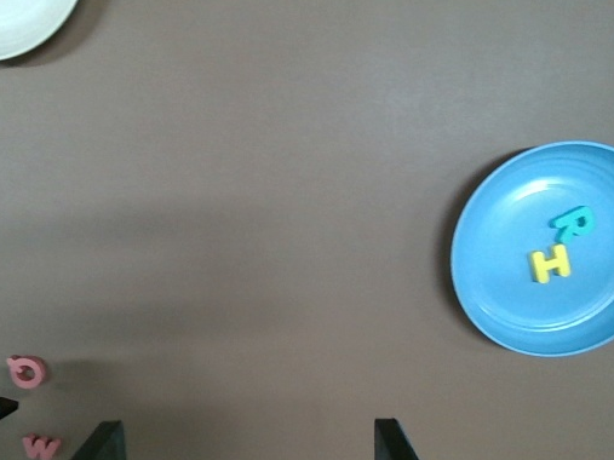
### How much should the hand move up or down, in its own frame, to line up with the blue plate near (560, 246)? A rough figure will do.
You'd move 4 centimeters up.

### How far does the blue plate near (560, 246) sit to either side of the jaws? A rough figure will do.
It's 27 centimeters to the right.

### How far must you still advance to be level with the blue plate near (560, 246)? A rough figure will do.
Still 27 centimeters.

